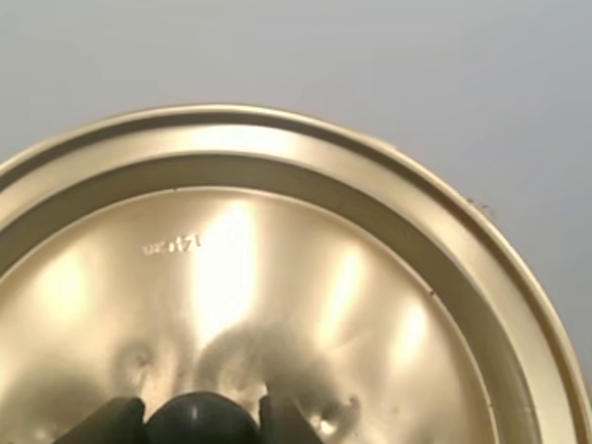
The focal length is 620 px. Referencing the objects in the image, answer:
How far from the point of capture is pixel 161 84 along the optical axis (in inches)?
14.21

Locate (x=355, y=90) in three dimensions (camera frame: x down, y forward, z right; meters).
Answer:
(-0.076, 0.368, 0.035)

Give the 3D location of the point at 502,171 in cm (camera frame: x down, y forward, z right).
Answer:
(-2.9, 37.3, 12.2)

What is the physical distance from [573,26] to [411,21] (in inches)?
3.79

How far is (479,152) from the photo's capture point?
0.37 metres

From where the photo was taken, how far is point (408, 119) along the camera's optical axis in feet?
1.21

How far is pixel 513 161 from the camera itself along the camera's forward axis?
1.225ft

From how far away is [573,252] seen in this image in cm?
37.7

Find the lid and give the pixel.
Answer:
(228, 264)

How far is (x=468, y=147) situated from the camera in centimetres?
37.2

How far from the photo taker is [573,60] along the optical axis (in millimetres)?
376

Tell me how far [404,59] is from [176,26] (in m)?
0.14

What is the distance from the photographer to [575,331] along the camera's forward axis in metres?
0.38

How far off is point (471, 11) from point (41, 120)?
0.849 ft
